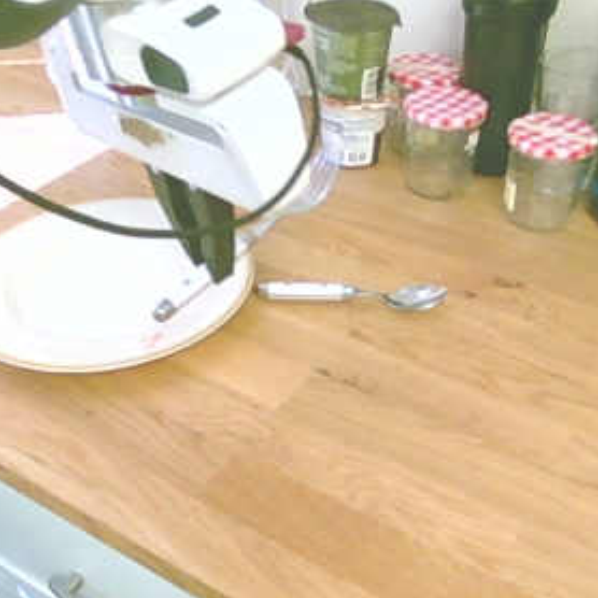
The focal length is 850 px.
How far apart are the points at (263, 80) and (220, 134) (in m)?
0.05
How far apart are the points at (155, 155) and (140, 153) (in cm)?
1.7
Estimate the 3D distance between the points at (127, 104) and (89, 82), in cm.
3.8
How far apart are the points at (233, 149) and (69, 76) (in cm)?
14.8
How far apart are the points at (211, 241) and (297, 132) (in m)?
0.13
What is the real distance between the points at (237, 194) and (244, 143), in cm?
5.1
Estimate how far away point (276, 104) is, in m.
0.44
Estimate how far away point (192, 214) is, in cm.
56.4
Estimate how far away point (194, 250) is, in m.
0.59
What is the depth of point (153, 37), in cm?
42.8
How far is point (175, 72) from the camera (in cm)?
43.4
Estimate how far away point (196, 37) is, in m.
0.43
